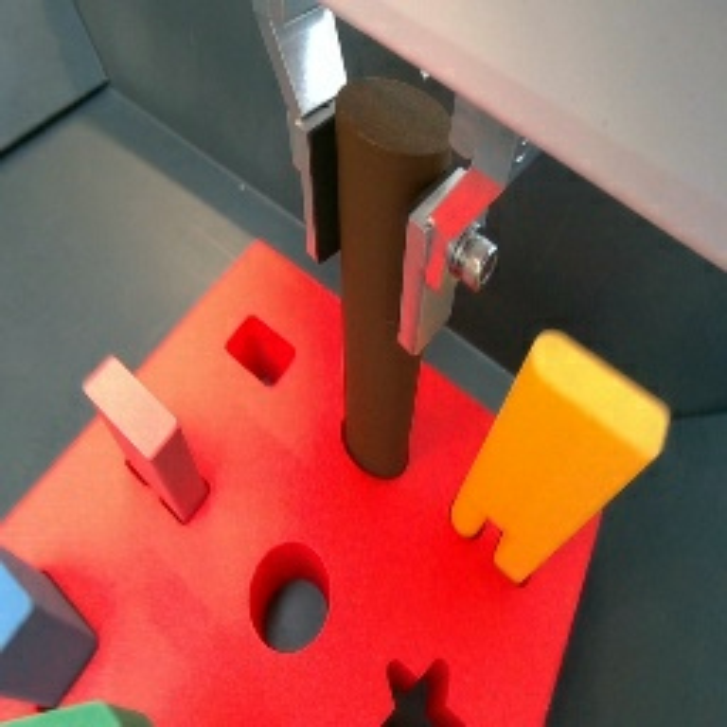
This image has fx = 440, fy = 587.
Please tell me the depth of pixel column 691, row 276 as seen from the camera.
The distance from the camera to pixel column 691, row 276 comes out to 22.3 cm.

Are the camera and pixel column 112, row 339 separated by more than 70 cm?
No

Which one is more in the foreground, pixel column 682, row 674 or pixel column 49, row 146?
Of pixel column 682, row 674 and pixel column 49, row 146, nearest the camera position is pixel column 682, row 674.

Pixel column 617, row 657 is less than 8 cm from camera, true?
No

